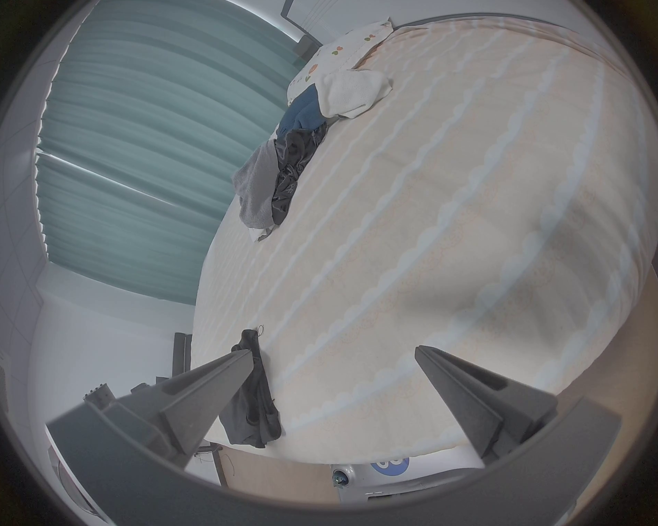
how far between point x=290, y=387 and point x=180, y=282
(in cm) The distance is about 258cm.
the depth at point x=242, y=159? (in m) That's 1.31m.
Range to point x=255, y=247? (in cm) The camera is 49cm from point x=255, y=247.
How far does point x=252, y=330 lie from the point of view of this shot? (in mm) It's roughly 350mm from the lens.
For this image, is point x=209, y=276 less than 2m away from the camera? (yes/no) yes
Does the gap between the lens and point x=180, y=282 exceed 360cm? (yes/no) no
